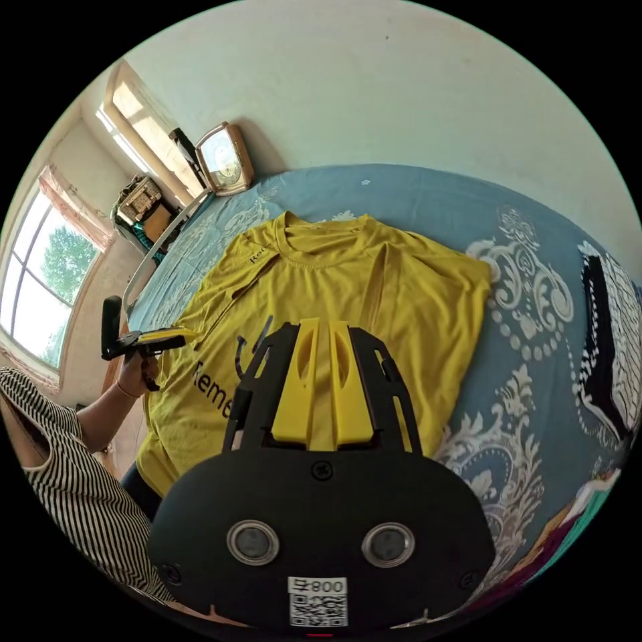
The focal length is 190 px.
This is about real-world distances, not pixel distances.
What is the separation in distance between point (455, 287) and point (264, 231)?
1.706 ft

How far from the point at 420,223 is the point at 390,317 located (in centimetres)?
24.5

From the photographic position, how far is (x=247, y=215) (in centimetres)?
64.9

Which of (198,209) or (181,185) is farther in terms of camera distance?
(181,185)

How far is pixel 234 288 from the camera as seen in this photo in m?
0.428

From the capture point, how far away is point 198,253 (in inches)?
26.95

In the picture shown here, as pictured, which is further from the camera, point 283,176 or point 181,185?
point 181,185

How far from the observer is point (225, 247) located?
1.958ft

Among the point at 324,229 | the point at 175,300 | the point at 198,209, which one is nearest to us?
the point at 324,229

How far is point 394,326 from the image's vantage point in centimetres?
27.0

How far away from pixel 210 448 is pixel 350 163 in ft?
3.235

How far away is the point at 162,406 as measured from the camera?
0.377 meters

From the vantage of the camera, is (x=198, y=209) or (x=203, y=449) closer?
(x=203, y=449)

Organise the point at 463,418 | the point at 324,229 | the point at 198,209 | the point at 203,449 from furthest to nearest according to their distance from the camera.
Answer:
1. the point at 198,209
2. the point at 324,229
3. the point at 203,449
4. the point at 463,418

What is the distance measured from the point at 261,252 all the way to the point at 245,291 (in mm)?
122

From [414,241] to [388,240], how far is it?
0.052 metres

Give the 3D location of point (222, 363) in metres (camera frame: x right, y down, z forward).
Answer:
(-0.217, 0.082, 0.367)

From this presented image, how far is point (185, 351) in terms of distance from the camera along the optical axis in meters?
0.434

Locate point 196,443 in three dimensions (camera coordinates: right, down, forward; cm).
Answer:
(-27.4, 25.5, 30.3)

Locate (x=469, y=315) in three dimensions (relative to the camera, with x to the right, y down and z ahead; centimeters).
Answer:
(22.3, -1.4, 23.5)

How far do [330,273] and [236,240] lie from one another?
0.392 meters

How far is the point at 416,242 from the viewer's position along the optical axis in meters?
0.320

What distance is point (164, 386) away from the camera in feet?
1.331
